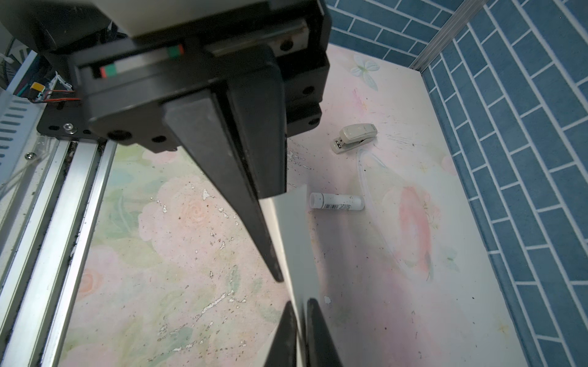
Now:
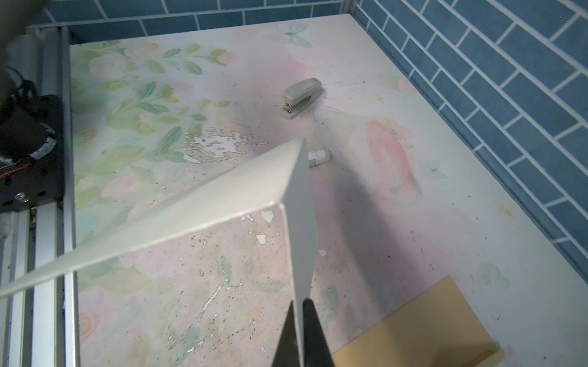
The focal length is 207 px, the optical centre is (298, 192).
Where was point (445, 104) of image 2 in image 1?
[477, 197]
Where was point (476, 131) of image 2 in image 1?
[497, 236]
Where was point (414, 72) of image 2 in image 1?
[460, 154]
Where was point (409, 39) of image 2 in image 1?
[466, 123]
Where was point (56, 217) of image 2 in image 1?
[93, 159]
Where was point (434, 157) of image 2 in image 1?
[453, 246]
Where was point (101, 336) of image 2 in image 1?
[98, 300]
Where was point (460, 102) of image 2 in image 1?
[493, 203]
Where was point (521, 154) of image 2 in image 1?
[533, 280]
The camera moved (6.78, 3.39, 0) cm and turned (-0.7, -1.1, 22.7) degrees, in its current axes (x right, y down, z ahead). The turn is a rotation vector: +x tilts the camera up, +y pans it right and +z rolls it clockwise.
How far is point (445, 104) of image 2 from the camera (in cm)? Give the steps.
In image 1: (477, 197)
Lens distortion: small
With the camera's turn undone = (477, 197) rotated by (0.7, 1.1, -22.7) degrees = (472, 123)
Parallax in x = 472 − 445 = 27 px
Pixels from centre = 472 − 298 = 174 px
Depth = (focal length × move right − pixels from centre × move ahead) ÷ parallax = (207 × 6.78 − 174 × 0) ÷ 27 = (1403.46 − 0) ÷ 27 = 1403.46 ÷ 27 = 52.0 cm
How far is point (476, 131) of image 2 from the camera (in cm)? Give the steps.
In image 1: (497, 236)
Lens distortion: small
With the camera's turn undone = (497, 236) rotated by (0.7, 1.1, -22.7) degrees = (506, 152)
Parallax in x = 506 − 476 = 30 px
Pixels from centre = 506 − 298 = 208 px
Depth = (focal length × move right − pixels from centre × move ahead) ÷ parallax = (207 × 6.78 − 208 × 0) ÷ 30 = (1403.46 − 0) ÷ 30 = 1403.46 ÷ 30 = 46.8 cm
